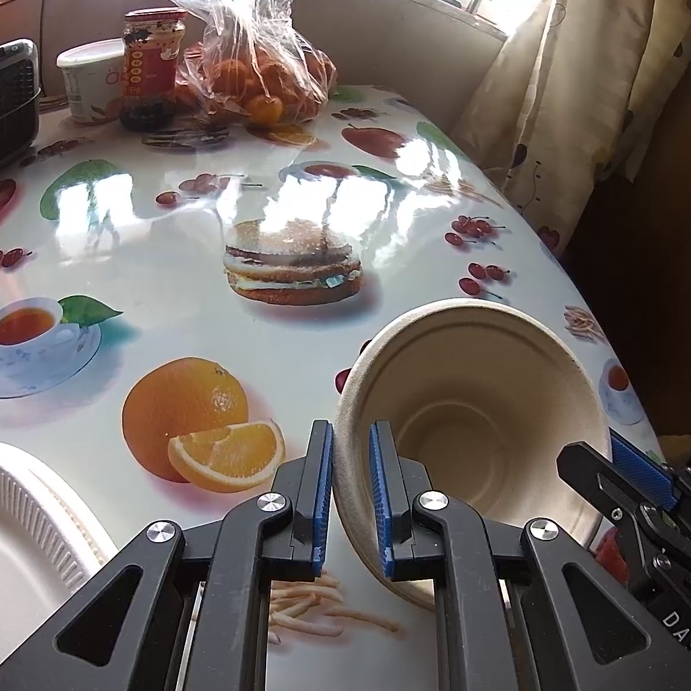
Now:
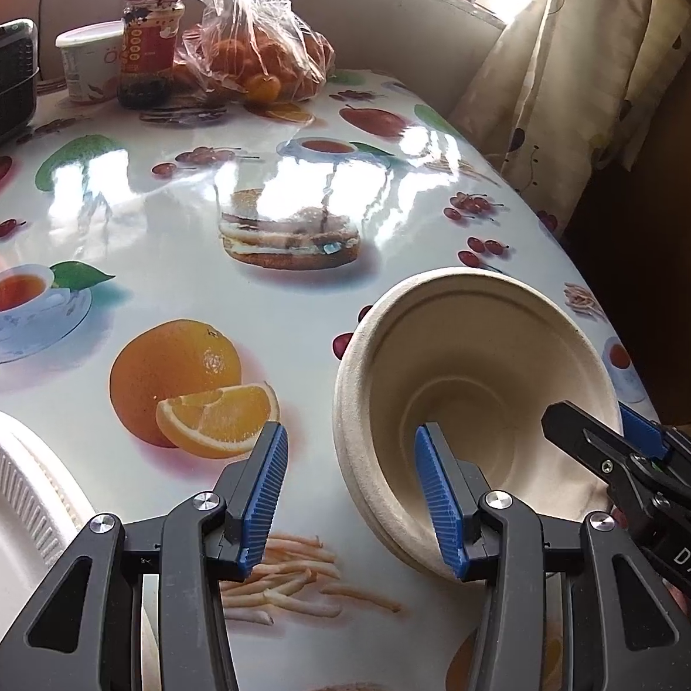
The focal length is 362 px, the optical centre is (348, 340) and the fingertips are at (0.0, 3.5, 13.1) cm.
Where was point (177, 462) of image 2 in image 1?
[190, 496]
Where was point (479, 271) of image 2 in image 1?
[479, 302]
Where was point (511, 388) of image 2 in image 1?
[505, 413]
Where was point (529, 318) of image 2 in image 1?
[526, 348]
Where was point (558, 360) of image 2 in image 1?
[552, 389]
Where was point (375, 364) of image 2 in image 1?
[372, 395]
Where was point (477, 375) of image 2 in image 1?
[471, 400]
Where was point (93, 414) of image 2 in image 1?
[107, 450]
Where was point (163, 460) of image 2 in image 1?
[176, 495]
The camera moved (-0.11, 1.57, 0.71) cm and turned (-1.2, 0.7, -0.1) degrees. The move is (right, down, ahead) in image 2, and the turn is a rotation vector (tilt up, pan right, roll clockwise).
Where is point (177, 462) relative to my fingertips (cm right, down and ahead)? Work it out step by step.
Same point in image 1: (190, 496)
Lens distortion: too large to triangulate
Estimated depth ~ 13.4 cm
Right of the camera ~ -7.2 cm
Down from the camera ~ 5.1 cm
Offset = (right, down, depth) - fingertips = (-7.2, 5.1, 13.4) - (0.0, 3.5, 13.1) = (-7.2, 1.6, 0.3) cm
Between the fingers? no
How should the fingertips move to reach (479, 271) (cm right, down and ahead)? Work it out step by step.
Same point in image 1: (479, 302)
Lens distortion: too large to triangulate
Estimated depth ~ 15.0 cm
Right of the camera ~ 5.8 cm
Down from the camera ~ -3.1 cm
Offset = (right, down, depth) - fingertips = (5.8, -3.1, 15.0) - (0.0, 3.5, 13.1) = (5.8, -6.6, 1.9) cm
Between the fingers? no
